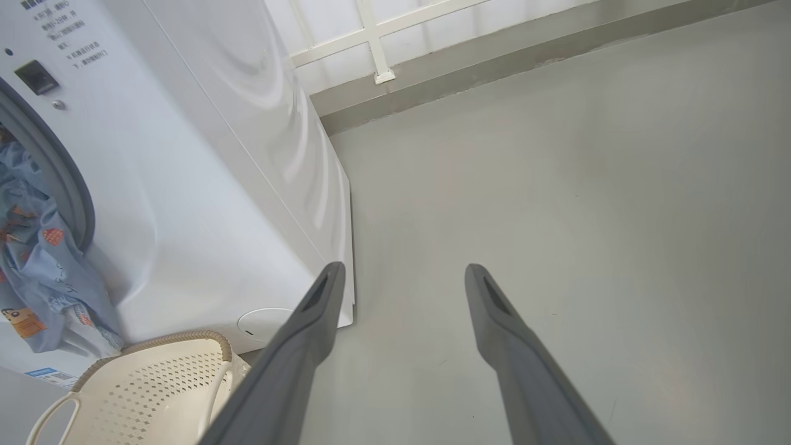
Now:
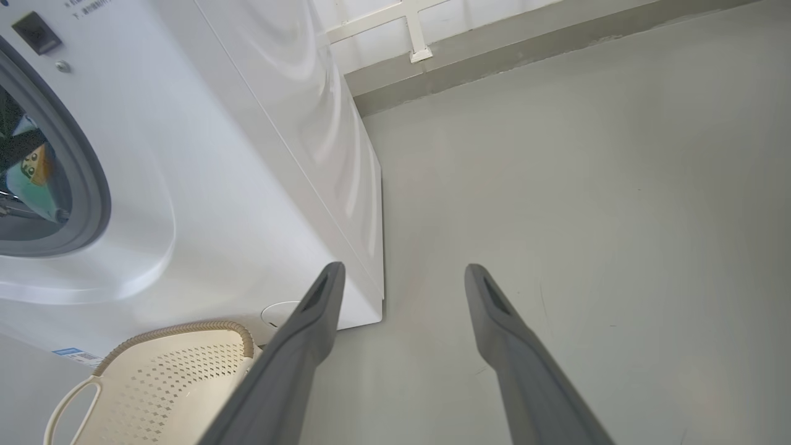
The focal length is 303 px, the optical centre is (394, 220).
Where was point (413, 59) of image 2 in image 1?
[377, 81]
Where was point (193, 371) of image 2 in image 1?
[171, 383]
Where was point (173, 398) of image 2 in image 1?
[151, 412]
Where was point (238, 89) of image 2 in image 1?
[214, 120]
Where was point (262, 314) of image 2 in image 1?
[238, 322]
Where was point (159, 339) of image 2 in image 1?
[137, 353]
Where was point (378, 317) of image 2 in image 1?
[349, 321]
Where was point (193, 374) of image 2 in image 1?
[170, 387]
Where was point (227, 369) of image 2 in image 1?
[205, 380]
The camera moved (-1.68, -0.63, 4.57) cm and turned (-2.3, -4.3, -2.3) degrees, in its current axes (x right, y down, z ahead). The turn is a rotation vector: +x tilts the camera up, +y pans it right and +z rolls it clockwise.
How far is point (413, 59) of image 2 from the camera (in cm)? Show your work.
In image 1: (377, 81)
Lens distortion: small
Corrected for the turn = (377, 81) rotated by (2.3, 4.3, 2.3) degrees = (406, 66)
Shift in x = 406 - 413 = -7 px, too small to triangulate
Depth ≈ 82.2 cm
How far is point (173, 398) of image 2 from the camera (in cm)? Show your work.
In image 1: (151, 412)
Lens distortion: too large to triangulate
Depth ≈ 45.7 cm
